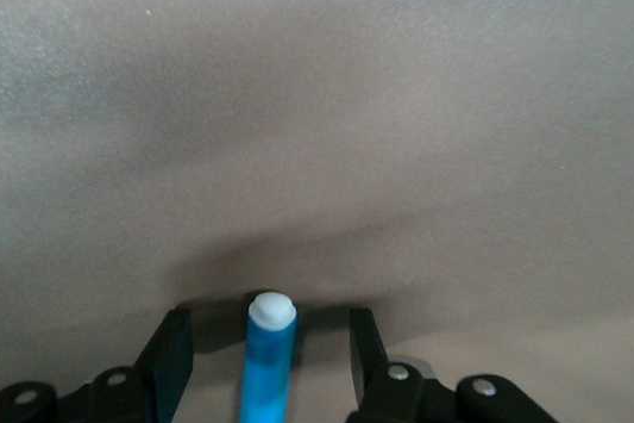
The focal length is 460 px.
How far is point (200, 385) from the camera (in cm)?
16.4
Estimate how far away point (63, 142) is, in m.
0.14
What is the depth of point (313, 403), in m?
0.17
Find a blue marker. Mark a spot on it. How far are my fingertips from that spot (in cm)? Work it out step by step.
Where the fingertips would meet: pixel (270, 330), depth ~ 16.4 cm
Blue marker: pixel (270, 380), depth ~ 14.6 cm
Forward = object depth - fingertip depth = 14.6 - 16.4 = -1.8 cm
Right of the fingertips ~ 0.1 cm
Down from the fingertips ~ 1.0 cm
Straight-line distance = sqrt(forward**2 + right**2 + down**2) = sqrt((-1.8)**2 + 0.1**2 + 1.0**2) = 2.1 cm
